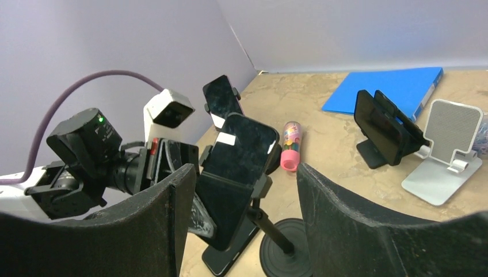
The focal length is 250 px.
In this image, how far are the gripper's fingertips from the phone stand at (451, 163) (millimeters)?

379 millimeters

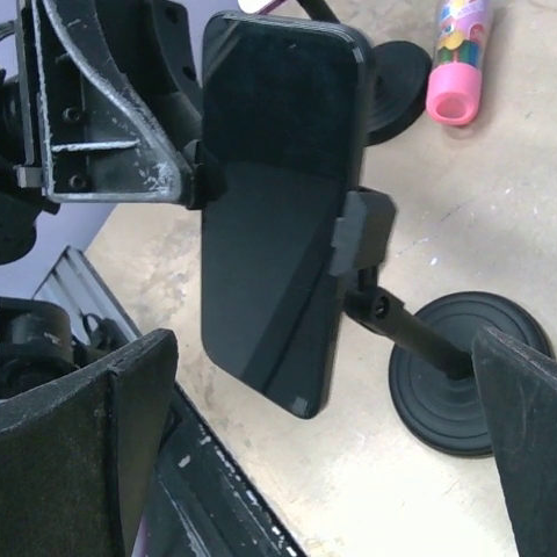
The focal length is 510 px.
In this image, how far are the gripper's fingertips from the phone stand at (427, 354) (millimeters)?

152 millimeters

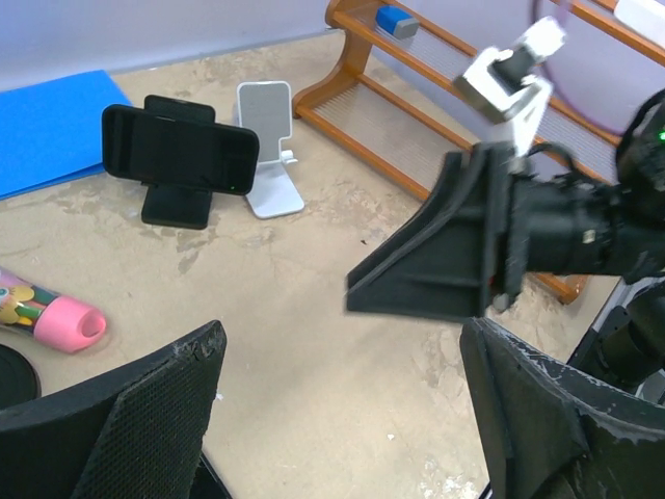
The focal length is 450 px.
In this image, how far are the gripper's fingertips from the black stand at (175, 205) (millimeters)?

427 millimeters

